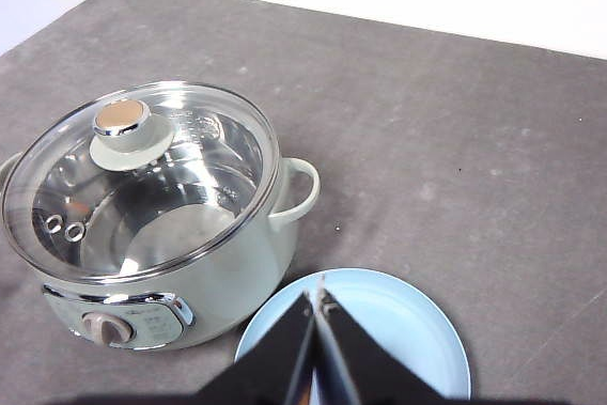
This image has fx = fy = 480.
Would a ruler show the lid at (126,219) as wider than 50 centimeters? No.
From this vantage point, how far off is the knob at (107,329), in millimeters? 388 millimeters.
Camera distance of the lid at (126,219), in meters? 0.523 meters.
